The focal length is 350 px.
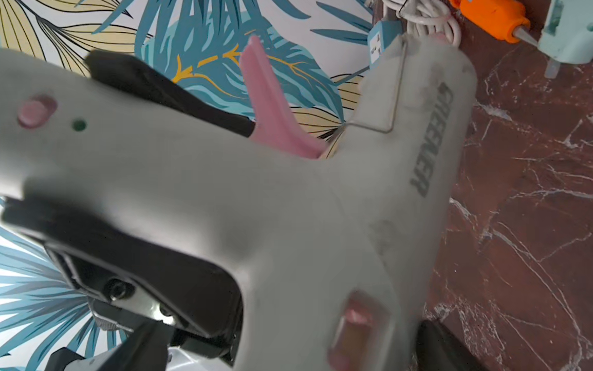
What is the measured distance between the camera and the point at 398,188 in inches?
4.00

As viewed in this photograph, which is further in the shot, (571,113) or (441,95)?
(571,113)

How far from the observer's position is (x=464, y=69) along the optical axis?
12.3cm

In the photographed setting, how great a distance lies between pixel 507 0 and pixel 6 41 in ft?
2.256

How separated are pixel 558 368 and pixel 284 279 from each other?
30.0 cm

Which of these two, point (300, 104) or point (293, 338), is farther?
point (300, 104)

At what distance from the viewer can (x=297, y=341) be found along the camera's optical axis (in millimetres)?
86

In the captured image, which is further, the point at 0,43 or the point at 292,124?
the point at 0,43

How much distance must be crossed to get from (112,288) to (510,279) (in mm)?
322

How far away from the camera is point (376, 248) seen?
9.3 centimetres

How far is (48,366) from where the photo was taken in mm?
350

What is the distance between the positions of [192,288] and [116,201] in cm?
4.3

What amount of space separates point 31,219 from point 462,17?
40.1 centimetres

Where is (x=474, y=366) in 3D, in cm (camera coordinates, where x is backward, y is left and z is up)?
(-8.0, -3.8, -3.5)

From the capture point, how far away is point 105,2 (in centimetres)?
53.4

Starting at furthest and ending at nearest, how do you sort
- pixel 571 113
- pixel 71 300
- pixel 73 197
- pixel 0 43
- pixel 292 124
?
pixel 71 300, pixel 0 43, pixel 571 113, pixel 292 124, pixel 73 197

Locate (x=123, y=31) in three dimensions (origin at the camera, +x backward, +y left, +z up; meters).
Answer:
(-0.552, 0.293, 0.244)

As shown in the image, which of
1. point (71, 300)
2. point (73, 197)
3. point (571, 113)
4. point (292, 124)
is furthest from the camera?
point (71, 300)

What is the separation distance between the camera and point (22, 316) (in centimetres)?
67.0

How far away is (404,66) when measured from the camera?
0.390 feet

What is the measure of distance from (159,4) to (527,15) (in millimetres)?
529

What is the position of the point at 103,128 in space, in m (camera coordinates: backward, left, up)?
(-0.086, 0.050, 0.014)

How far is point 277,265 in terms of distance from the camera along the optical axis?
91 millimetres
